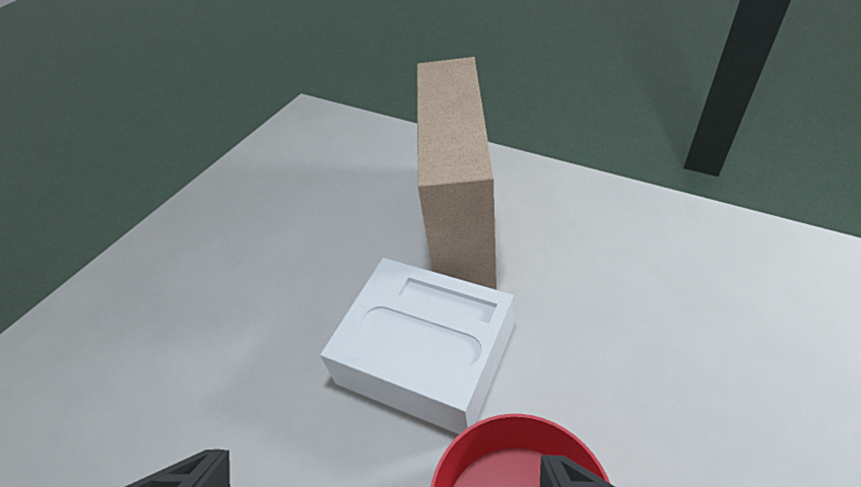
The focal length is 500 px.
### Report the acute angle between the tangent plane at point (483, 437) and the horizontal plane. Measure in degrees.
86°.

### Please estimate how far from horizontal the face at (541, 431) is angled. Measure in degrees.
86°.

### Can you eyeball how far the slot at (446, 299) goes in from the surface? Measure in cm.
0.7 centimeters.

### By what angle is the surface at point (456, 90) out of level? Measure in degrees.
0°.

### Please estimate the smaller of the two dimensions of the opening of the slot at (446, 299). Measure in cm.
2.1 centimeters.

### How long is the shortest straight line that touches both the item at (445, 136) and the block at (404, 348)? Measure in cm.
0.5 centimeters.

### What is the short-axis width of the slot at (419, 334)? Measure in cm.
3.0 centimeters.

